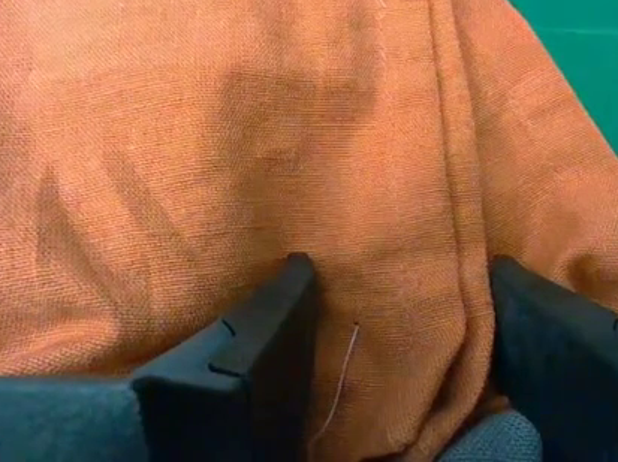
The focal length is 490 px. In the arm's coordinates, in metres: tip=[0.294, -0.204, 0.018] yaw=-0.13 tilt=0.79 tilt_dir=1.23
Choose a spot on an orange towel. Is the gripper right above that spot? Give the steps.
Orange towel: at (446, 373)
Spot straight below the gripper: (397, 282)
Error right in the picture ≈ 0.010 m
Error up in the picture ≈ -0.020 m
Picture right, in the arm's axes = (cos(yaw), sin(yaw)) = (cos(-0.13), sin(-0.13)) = (0.992, -0.130)
Picture up, in the arm's axes = (-sin(yaw), cos(yaw)) = (0.130, 0.992)
Move = error right × picture right + error up × picture up = 0.010 × (0.992, -0.130) + (-0.020) × (0.130, 0.992) = (0.007, -0.021) m
New position = tip + move = (0.294, -0.204) + (0.007, -0.021) = (0.301, -0.225) m
Length of the move = √(0.007² + (-0.021)²) = 0.022 m
Lined up (within 0.02 m)? 0.022 ≥ 0.02, so no
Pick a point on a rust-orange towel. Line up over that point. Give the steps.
Rust-orange towel: at (169, 118)
Spot straight below the gripper: (397, 282)
Error right in the picture ≈ -0.052 m
Error up in the picture ≈ 0.030 m
Picture right, in the arm's axes = (cos(yaw), sin(yaw)) = (cos(-0.13), sin(-0.13)) = (0.992, -0.130)
Picture up, in the arm's axes = (-sin(yaw), cos(yaw)) = (0.130, 0.992)
Move = error right × picture right + error up × picture up = -0.052 × (0.992, -0.130) + 0.030 × (0.130, 0.992) = (-0.048, 0.037) m
New position = tip + move = (0.294, -0.204) + (-0.048, 0.037) = (0.246, -0.167) m
Length of the move = √((-0.048)² + 0.037²) = 0.061 m
Lined up before moving (within 0.02 m)? 0.061 ≥ 0.02, so no
